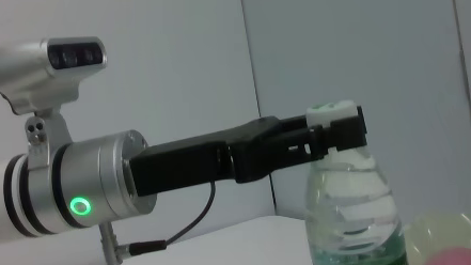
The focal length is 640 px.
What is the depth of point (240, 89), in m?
0.952
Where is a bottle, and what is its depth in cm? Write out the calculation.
Pixel: (354, 229)
Edges: (312, 256), (403, 240)
Span in the image = sqrt((403 - 312)^2 + (256 - 240)^2) = 92 px
True span: about 5.6 cm
Distance = focal length * true span / span in the image = 640 * 5.6 / 92 = 39.0 cm
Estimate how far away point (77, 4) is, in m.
0.843
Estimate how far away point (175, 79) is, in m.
0.904
